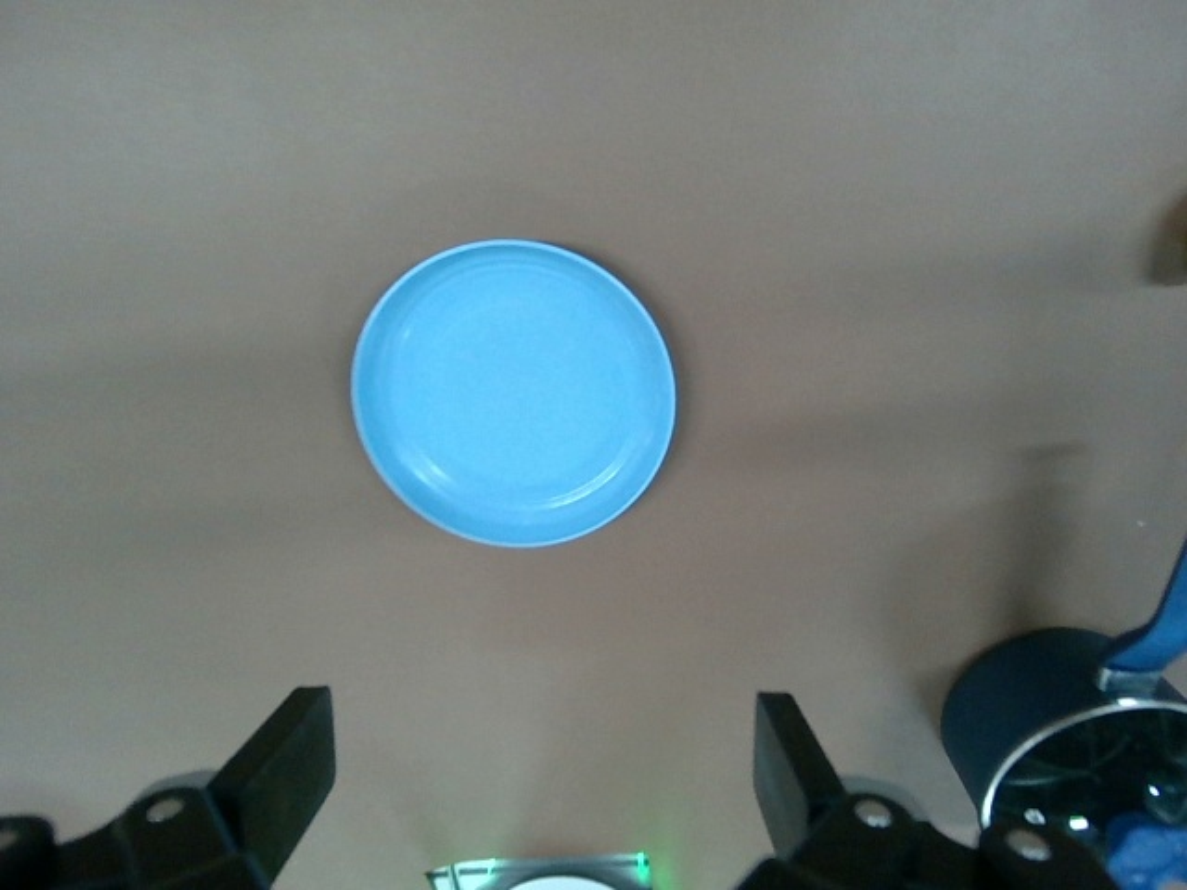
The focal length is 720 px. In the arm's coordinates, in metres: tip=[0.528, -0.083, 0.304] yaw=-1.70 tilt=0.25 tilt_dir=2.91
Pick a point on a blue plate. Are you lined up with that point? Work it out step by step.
Blue plate: pixel (512, 384)
Spot straight below the gripper: (588, 370)
Gap right in the picture ≈ -0.047 m
Gap up in the picture ≈ -0.009 m
Picture right, in the arm's axes = (cos(yaw), sin(yaw)) = (cos(-1.70), sin(-1.70)) = (-0.129, -0.992)
Picture up, in the arm's axes = (-sin(yaw), cos(yaw)) = (0.992, -0.129)
Move = gap right × picture right + gap up × picture up = -0.047 × (-0.129, -0.992) + (-0.009) × (0.992, -0.129) = (-0.003, 0.048) m
Target = tip + move = (0.528, -0.083) + (-0.003, 0.048) = (0.525, -0.035) m
Distance to move = √((-0.003)² + 0.048²) = 0.048 m
Lined up (within 0.02 m)? 0.048 ≥ 0.02, so no
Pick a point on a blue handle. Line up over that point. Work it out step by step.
Blue handle: pixel (1143, 649)
Spot straight below the gripper: (588, 370)
Gap right in the picture ≈ 0.340 m
Gap up in the picture ≈ -0.158 m
Picture right, in the arm's axes = (cos(yaw), sin(yaw)) = (cos(-1.70), sin(-1.70)) = (-0.129, -0.992)
Picture up, in the arm's axes = (-sin(yaw), cos(yaw)) = (0.992, -0.129)
Move = gap right × picture right + gap up × picture up = 0.340 × (-0.129, -0.992) + (-0.158) × (0.992, -0.129) = (-0.201, -0.317) m
Target = tip + move = (0.528, -0.083) + (-0.201, -0.317) = (0.327, -0.400) m
Distance to move = √((-0.201)² + (-0.317)²) = 0.375 m
Lined up to begin with (within 0.02 m)? 0.375 ≥ 0.02, so no
